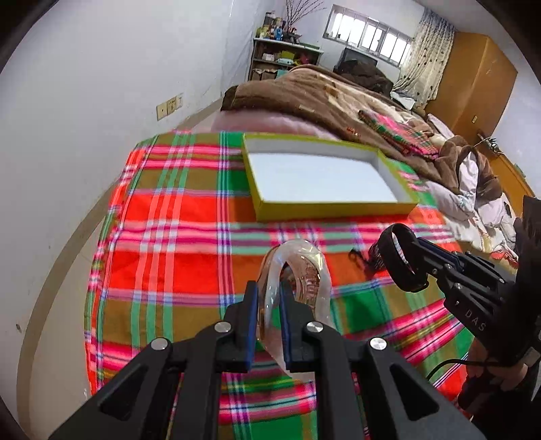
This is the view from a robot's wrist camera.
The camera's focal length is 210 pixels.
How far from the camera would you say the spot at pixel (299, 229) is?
24.0 centimetres
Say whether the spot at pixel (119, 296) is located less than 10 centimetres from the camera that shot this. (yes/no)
no
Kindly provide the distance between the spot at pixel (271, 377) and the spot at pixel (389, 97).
266.4 centimetres
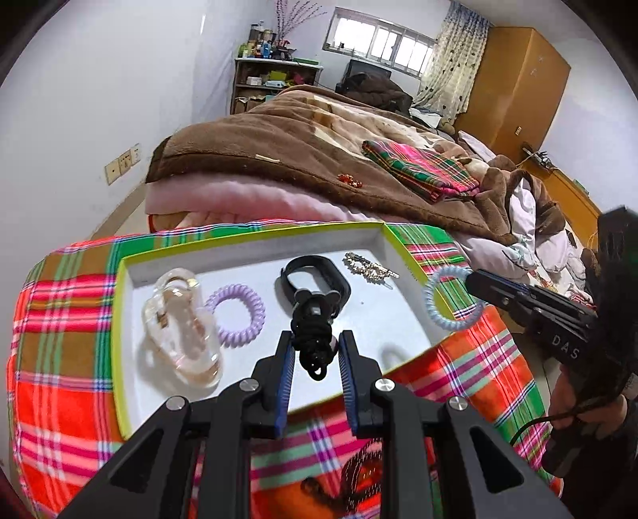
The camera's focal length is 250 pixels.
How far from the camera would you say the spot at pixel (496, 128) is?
130.7 centimetres
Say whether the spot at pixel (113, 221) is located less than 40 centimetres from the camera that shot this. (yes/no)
no
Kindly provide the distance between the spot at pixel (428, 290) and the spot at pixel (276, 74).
227.9 centimetres
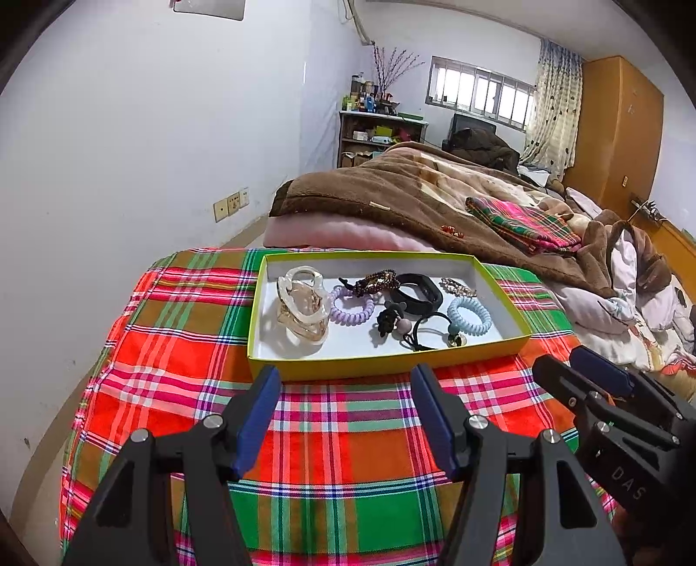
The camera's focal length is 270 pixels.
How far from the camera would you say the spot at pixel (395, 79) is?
182.7 centimetres
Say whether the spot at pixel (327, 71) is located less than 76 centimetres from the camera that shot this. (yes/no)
no
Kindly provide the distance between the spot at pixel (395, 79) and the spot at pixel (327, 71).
81.6 centimetres
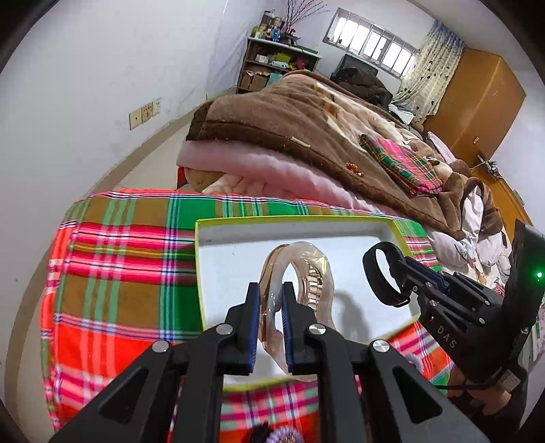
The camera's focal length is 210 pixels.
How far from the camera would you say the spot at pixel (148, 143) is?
93.2 centimetres
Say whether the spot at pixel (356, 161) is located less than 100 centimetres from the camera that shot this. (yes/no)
yes
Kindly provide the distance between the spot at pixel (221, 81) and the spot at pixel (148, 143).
95.6 centimetres
